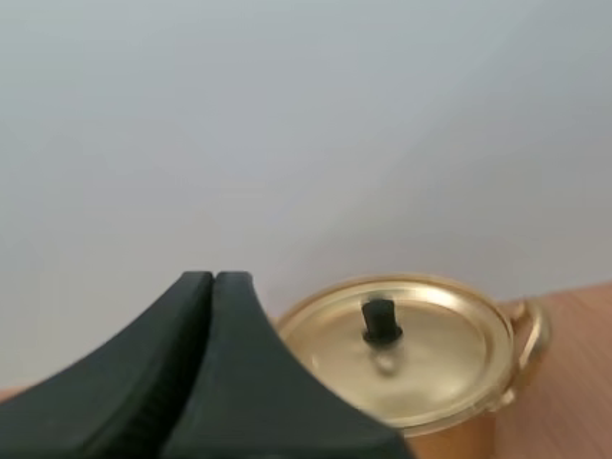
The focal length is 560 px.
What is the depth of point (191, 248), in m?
0.513
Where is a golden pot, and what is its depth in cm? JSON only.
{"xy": [417, 350], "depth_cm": 36.1}
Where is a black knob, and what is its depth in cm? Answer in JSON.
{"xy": [383, 332], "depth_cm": 37.5}
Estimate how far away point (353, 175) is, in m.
0.497
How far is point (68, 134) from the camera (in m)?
0.480
